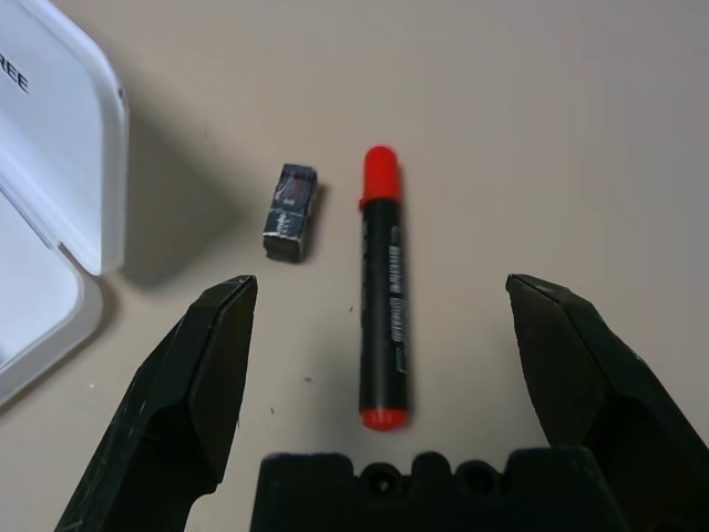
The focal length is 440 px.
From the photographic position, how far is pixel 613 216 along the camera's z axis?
0.679 ft

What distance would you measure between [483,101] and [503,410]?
0.525 feet

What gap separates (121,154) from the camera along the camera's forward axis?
5.07 inches

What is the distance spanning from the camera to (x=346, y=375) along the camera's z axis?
172 millimetres

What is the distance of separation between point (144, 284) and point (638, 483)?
0.584ft

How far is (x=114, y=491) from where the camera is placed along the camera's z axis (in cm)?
6.1

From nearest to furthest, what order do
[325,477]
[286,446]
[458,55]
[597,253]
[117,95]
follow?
[325,477], [117,95], [286,446], [597,253], [458,55]

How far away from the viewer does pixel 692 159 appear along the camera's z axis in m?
0.224

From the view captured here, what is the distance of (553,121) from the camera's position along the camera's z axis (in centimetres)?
23.1

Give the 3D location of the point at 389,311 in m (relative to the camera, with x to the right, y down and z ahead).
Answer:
(0.016, 0.018, 0.168)

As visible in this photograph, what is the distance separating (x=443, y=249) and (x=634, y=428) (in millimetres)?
127

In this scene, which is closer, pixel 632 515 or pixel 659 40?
pixel 632 515

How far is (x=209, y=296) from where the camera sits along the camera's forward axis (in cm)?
10.3

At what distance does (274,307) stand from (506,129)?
0.495 ft

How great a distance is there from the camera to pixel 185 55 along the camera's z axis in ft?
0.791

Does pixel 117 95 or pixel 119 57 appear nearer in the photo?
pixel 117 95

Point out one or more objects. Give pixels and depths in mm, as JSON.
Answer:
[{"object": "red marker", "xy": [384, 305], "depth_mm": 169}]

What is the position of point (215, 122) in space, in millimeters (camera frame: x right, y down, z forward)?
(-68, -73, 222)
